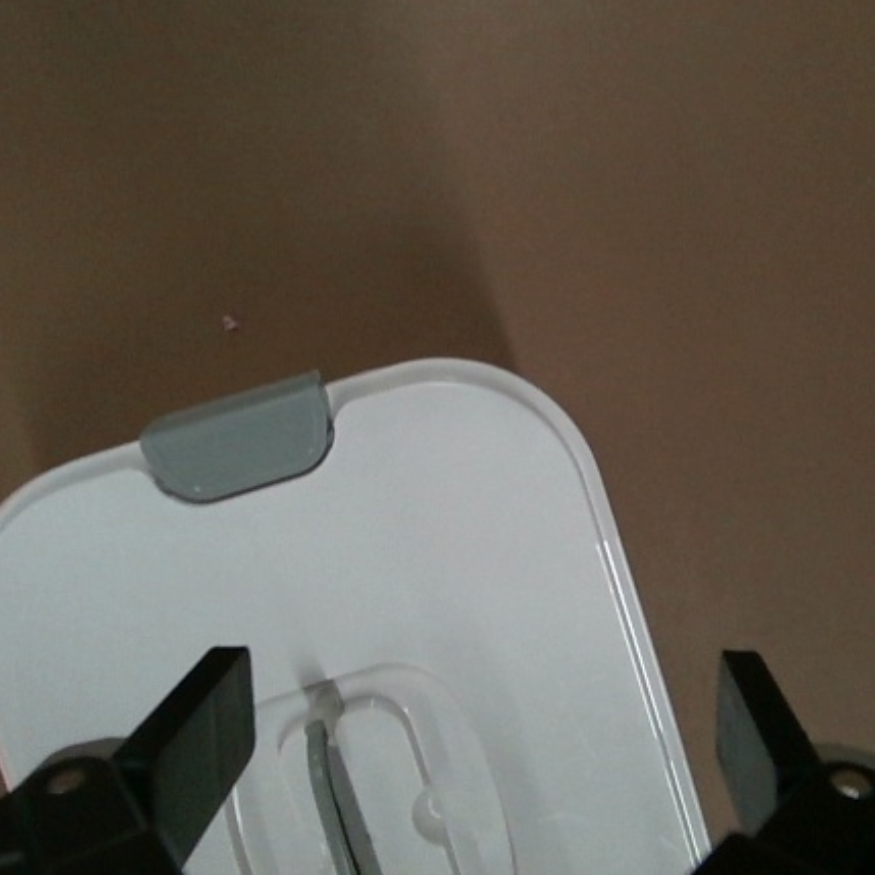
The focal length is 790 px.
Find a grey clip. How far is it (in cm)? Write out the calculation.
Pixel: (268, 435)
Edges: (152, 469), (330, 416)
Size in pixels = sqrt((330 - 152)^2 + (469 - 416)^2) = 186 px
Physical size ≈ 6.3 cm
Distance from the camera = focal length * physical size / size in pixels = 790 * 6.3 / 186 = 26.8 cm
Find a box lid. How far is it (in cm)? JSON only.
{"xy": [431, 600], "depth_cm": 28.3}
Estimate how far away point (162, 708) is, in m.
0.125
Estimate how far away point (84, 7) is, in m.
0.415
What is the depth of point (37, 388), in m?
0.426
